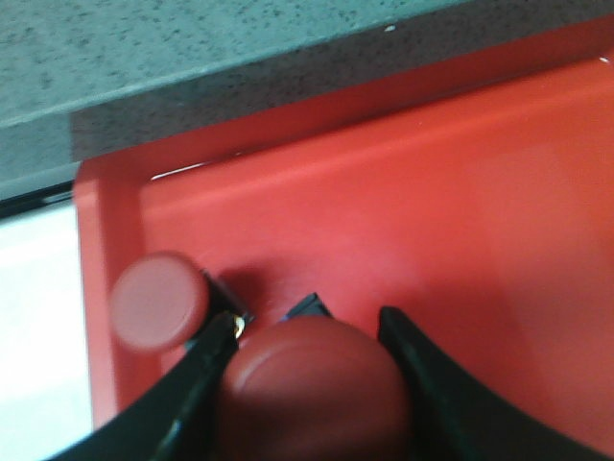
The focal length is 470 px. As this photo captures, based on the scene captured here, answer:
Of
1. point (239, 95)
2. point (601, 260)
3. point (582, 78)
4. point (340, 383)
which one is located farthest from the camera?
point (582, 78)

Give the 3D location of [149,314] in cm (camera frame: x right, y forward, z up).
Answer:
(-5.8, 17.7, -3.5)

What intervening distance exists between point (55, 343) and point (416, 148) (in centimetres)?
22.7

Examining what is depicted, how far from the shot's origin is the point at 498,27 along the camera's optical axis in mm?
215

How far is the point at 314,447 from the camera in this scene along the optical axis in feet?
0.26

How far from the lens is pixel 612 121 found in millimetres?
261

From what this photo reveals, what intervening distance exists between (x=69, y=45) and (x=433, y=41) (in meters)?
0.16

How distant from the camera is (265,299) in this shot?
0.25m

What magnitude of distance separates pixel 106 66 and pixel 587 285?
24.4 cm

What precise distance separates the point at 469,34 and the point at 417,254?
0.353 ft

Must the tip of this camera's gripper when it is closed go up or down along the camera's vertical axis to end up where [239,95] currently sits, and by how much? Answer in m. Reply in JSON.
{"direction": "up", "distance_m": 0.087}

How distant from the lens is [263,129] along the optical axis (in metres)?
0.25

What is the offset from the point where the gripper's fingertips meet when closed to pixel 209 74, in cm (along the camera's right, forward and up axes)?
(-4.1, 7.6, 9.1)

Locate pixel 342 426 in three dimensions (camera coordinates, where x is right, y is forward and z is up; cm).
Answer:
(0.7, 8.0, -3.5)

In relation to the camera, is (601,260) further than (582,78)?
No

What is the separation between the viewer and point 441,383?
79 millimetres

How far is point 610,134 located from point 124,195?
0.886ft

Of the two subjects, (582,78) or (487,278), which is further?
(582,78)

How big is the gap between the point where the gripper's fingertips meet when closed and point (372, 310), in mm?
128

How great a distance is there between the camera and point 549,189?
253 millimetres

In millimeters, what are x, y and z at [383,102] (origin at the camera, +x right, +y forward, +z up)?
(43, 258, 64)

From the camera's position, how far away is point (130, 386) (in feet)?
0.74

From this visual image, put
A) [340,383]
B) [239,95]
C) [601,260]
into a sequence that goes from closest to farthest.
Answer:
[340,383]
[239,95]
[601,260]

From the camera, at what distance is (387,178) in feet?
0.86

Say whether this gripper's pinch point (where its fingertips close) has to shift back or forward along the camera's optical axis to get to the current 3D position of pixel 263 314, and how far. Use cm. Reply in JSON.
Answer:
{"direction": "forward", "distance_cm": 12.9}

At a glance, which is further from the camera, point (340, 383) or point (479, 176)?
point (479, 176)
